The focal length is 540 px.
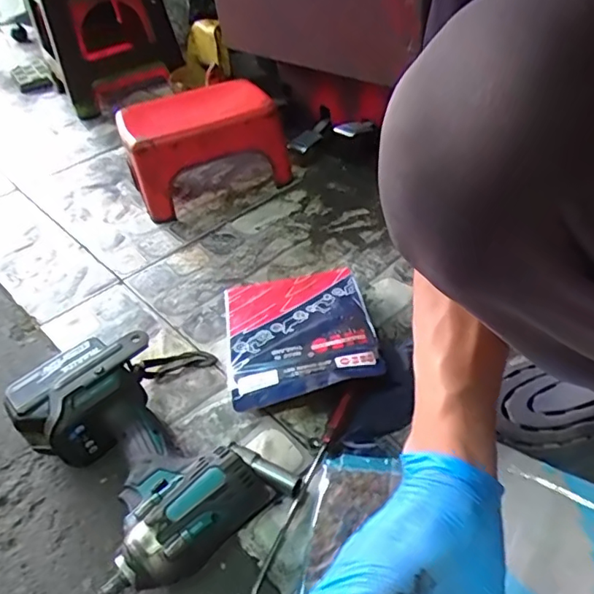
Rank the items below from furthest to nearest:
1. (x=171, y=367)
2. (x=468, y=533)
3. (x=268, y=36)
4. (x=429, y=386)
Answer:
1. (x=268, y=36)
2. (x=171, y=367)
3. (x=429, y=386)
4. (x=468, y=533)

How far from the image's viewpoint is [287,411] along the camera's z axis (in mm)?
566

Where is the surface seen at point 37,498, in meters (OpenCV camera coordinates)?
(-0.248, 0.193, 0.518)

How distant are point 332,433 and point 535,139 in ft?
1.251

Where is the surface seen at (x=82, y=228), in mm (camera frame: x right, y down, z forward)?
(-344, -110, 871)

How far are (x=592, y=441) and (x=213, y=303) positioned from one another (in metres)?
0.450

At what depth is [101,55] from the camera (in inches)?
48.99

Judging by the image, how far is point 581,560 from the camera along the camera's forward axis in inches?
15.90

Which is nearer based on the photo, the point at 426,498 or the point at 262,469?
the point at 426,498

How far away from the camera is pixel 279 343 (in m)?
0.591

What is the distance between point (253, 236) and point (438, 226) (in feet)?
2.016

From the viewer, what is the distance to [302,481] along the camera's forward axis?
49.3 centimetres

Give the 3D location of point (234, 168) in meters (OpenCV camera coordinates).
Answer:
(-0.112, -0.231, 0.971)

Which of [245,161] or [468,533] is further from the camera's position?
[245,161]

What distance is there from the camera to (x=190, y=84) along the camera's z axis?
105.2cm

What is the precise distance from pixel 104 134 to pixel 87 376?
2.526 ft

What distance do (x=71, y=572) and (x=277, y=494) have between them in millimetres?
185

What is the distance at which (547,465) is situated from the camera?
0.444 meters

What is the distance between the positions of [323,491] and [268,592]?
91 mm

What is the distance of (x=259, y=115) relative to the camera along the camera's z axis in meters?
0.827

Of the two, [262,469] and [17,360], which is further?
[17,360]

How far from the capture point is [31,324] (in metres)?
0.713

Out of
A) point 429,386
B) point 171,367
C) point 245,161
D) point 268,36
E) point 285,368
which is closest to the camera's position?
point 429,386
